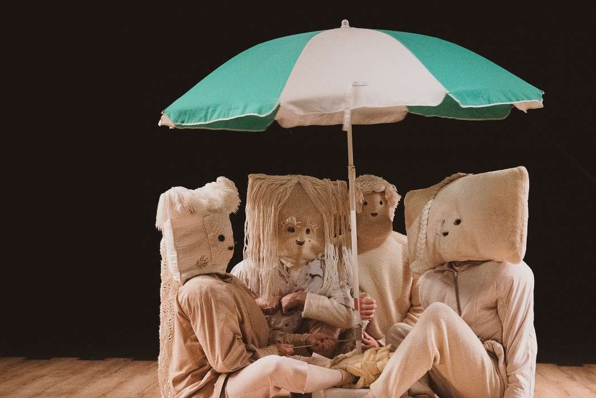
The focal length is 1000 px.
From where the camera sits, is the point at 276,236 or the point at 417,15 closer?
the point at 276,236

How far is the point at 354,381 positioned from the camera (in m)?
4.21

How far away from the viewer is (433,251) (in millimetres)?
4247

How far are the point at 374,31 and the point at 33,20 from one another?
286 cm

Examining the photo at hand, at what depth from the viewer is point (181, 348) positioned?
13.7ft

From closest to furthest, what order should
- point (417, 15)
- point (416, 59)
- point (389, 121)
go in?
point (416, 59) < point (389, 121) < point (417, 15)

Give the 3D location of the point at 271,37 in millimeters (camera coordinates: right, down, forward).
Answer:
(-160, -983, 6156)

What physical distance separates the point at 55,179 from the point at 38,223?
1.25ft

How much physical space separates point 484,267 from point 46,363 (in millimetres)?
2686

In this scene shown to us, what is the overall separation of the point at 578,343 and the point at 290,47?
2.92m

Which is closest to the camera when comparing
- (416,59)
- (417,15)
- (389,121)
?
(416,59)

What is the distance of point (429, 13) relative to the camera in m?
5.94

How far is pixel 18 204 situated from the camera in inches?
261

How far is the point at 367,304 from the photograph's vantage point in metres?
4.36

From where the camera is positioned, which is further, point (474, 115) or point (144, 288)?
point (144, 288)

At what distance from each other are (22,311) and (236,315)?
322 centimetres

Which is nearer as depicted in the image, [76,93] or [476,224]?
[476,224]

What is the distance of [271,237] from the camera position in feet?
14.3

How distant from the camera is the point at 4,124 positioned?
643 cm

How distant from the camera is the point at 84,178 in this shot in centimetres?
639

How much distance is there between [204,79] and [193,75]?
1.92 m

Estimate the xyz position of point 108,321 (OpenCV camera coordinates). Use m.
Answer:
(-1.28, 0.83, 6.94)

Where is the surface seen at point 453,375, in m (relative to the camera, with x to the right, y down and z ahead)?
(0.62, 0.71, 4.00)
